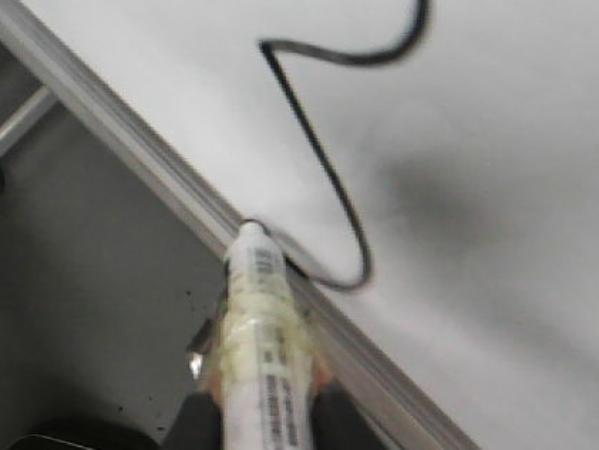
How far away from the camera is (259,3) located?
0.14 meters

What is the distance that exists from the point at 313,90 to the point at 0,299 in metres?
1.09

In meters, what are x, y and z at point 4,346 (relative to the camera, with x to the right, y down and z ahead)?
(-0.468, 0.193, 1.087)

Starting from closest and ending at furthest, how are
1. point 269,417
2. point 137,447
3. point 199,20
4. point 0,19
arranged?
point 269,417
point 199,20
point 0,19
point 137,447

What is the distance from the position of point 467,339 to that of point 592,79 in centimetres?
6.4

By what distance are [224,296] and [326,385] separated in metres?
0.04

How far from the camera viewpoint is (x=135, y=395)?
1.03 m

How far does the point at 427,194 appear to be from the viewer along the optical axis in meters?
0.14

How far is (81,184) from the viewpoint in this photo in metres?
1.13

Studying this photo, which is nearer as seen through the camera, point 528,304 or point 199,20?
point 528,304

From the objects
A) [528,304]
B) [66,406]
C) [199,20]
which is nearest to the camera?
[528,304]

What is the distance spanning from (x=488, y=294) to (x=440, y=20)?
5.4cm

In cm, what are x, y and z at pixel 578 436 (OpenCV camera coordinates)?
(5.5, 4.2, 14.1)

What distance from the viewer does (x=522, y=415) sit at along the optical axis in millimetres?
149

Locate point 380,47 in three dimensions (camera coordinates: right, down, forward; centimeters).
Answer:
(1.5, -3.2, 12.8)

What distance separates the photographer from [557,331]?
13.2cm

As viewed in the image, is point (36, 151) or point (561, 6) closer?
point (561, 6)

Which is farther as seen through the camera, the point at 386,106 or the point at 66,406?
the point at 66,406

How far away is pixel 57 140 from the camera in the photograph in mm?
1155

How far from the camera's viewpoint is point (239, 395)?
0.10m

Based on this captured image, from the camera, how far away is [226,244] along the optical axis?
0.632 ft

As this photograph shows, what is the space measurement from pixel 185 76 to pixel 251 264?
0.185ft

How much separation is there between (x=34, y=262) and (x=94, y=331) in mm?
158
